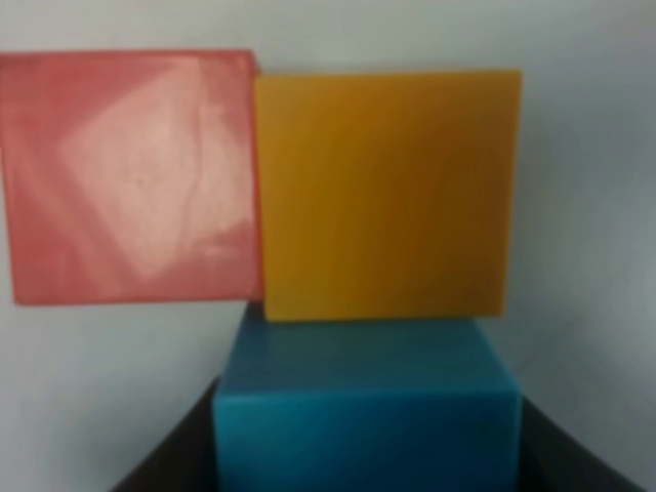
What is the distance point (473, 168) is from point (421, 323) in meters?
0.029

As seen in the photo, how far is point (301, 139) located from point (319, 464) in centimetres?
5.3

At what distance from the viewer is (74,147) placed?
106mm

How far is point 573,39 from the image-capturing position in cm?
13.7

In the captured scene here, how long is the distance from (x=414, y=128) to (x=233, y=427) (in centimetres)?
5.8

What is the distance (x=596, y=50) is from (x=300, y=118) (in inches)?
2.92

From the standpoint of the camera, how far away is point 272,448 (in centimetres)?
9.5

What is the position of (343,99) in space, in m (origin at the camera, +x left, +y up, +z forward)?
(-0.003, 0.026, 0.106)

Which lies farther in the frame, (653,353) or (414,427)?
(653,353)

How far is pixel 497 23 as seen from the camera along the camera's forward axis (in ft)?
0.446

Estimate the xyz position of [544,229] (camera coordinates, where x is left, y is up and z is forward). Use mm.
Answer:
(-50, 5, 141)

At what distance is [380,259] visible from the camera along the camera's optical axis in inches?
4.32

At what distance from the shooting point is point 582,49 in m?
0.137

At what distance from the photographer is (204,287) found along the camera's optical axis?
11.0 centimetres

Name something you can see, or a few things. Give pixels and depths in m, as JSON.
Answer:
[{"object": "blue cube", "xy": [364, 411], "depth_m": 0.093}, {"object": "orange cube", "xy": [384, 189], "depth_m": 0.108}]

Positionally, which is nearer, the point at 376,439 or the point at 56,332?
the point at 376,439

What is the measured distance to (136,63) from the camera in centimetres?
10.5
